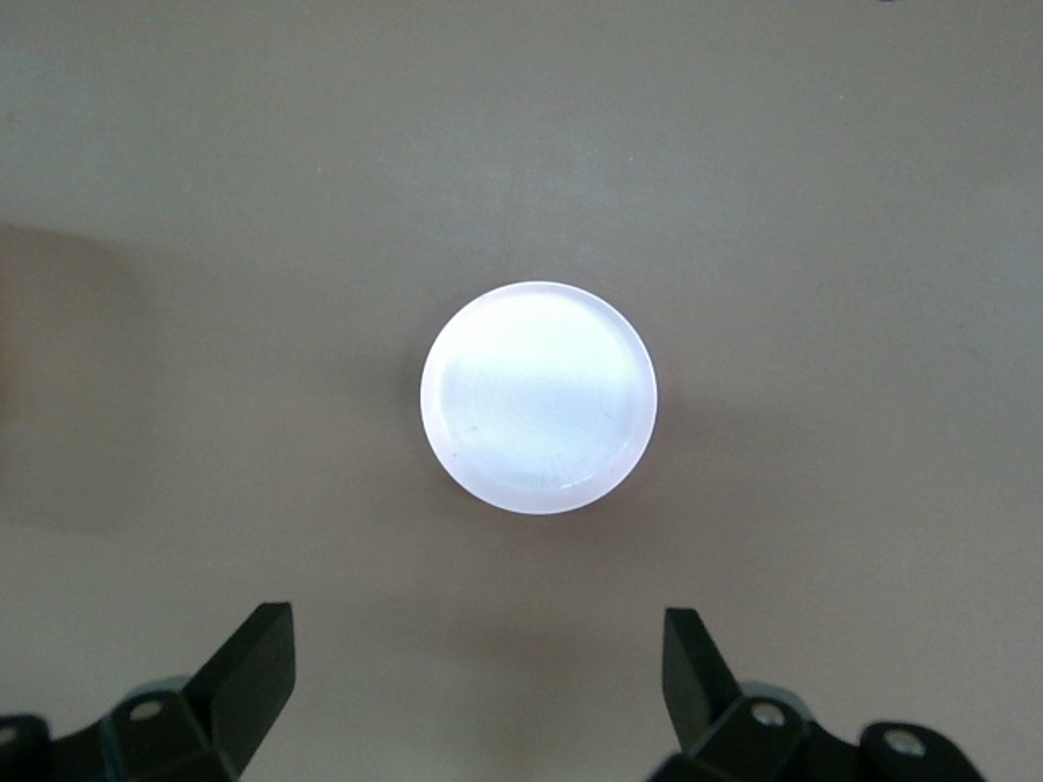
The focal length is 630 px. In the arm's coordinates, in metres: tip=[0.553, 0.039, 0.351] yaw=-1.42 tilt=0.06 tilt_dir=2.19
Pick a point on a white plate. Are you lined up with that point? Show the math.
White plate: pixel (538, 386)
Spot straight below the gripper: (532, 405)
Gap right in the image ≈ 0.005 m
Gap up in the image ≈ 0.015 m
Image right, in the arm's axes = (cos(yaw), sin(yaw)) = (cos(-1.42), sin(-1.42)) = (0.150, -0.989)
Image up, in the arm's axes = (-sin(yaw), cos(yaw)) = (0.989, 0.150)
Move = gap right × image right + gap up × image up = 0.005 × (0.150, -0.989) + 0.015 × (0.989, 0.150) = (0.016, -0.003) m
Target = tip + move = (0.553, 0.039) + (0.016, -0.003) = (0.569, 0.036) m
Distance to move = √(0.016² + (-0.003)²) = 0.016 m
Lined up (within 0.02 m)? 0.016 < 0.02, so yes
